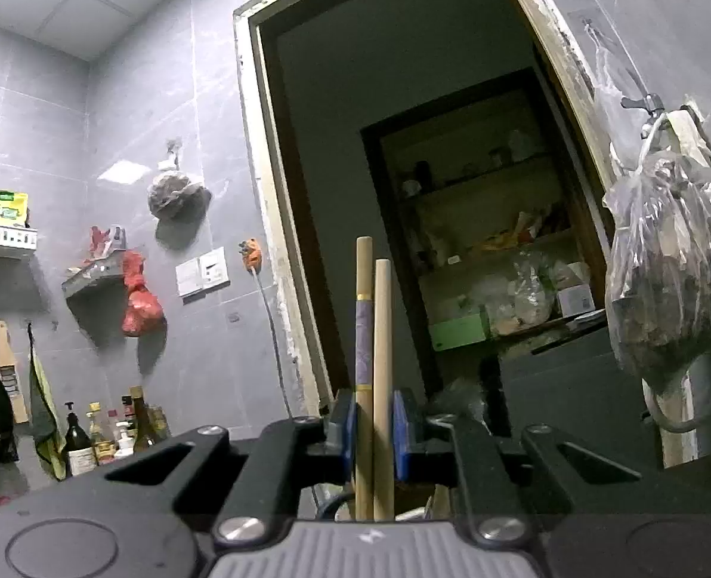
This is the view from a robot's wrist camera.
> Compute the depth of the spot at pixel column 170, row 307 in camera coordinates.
45.4 inches
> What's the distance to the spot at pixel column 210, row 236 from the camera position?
43.2 inches
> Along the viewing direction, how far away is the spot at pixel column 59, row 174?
50.8 inches
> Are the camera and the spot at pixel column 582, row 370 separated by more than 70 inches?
no
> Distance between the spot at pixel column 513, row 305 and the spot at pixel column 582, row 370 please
39.3 inches
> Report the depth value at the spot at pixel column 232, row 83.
43.4 inches
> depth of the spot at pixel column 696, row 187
15.8 inches
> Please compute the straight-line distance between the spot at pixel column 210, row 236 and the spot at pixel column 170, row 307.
9.4 inches
